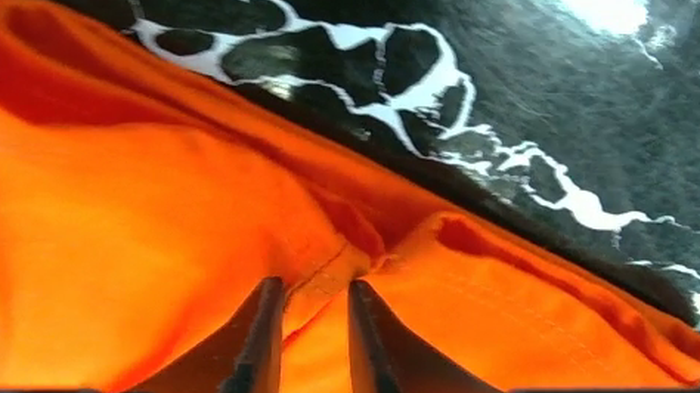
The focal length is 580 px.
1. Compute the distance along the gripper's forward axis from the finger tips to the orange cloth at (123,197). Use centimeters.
2.0
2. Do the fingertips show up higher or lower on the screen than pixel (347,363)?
higher
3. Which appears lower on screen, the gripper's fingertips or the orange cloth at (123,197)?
the gripper's fingertips
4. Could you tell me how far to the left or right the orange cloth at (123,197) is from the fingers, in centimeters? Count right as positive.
-5.0
